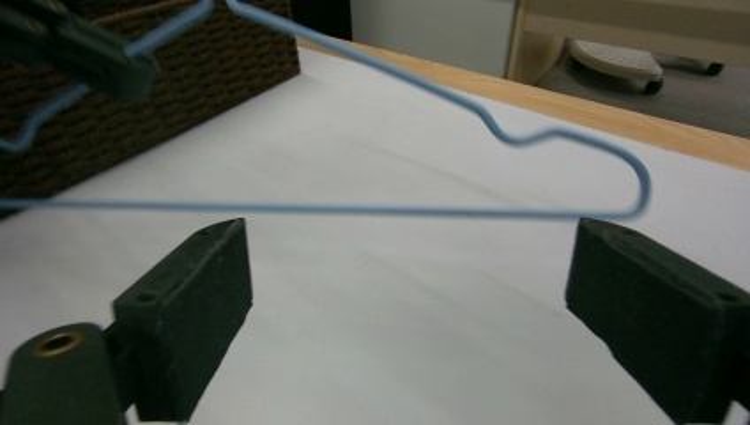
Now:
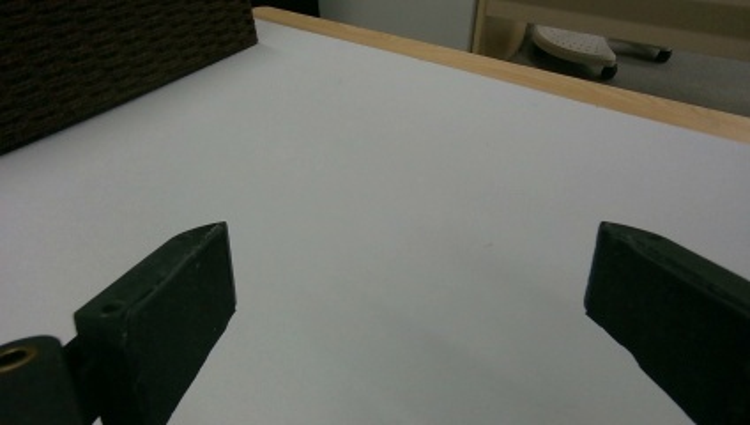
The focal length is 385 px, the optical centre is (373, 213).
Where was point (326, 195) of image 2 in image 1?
[376, 247]
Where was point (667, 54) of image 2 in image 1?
[719, 66]
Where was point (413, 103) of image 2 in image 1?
[462, 142]
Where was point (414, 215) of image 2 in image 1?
[471, 273]
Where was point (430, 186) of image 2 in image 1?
[486, 239]
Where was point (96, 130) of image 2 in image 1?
[145, 167]
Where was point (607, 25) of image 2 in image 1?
[655, 40]
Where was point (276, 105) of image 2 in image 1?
[321, 142]
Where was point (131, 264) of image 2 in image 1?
hidden
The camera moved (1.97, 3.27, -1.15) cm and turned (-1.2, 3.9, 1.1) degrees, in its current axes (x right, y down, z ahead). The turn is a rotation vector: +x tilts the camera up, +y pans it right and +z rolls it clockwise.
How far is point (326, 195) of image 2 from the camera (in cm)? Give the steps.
In image 1: (376, 247)
Lens distortion: small
Corrected for the turn = (376, 247) rotated by (1.2, -3.9, -1.1) degrees = (350, 239)
Shift in y = 239 - 195 = 44 px
Pixels from centre = 239 - 213 = 26 px
Depth = (focal length * move down - pixels from centre * move ahead) / shift = (385 * 3.27 - 26 * (-1.15)) / 44 = (1258.95 - (-29.9)) / 44 = 1288.85 / 44 = 29.3 cm
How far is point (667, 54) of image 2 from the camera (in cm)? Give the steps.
In image 1: (719, 66)
Lens distortion: small
Corrected for the turn = (719, 66) rotated by (1.2, -3.9, -1.1) degrees = (674, 59)
Shift in x = 674 - 667 = 7 px, too small to triangulate
Depth by eye ≈ 165.6 cm
